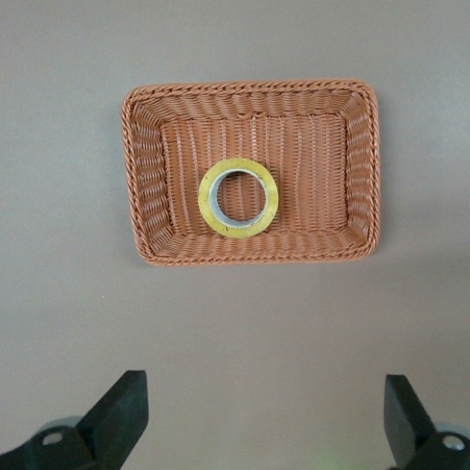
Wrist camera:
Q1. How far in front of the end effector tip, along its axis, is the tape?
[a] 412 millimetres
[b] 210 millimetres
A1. a

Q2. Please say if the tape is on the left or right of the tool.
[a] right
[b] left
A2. b

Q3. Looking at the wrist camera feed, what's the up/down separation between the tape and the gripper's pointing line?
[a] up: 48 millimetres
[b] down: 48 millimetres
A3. a

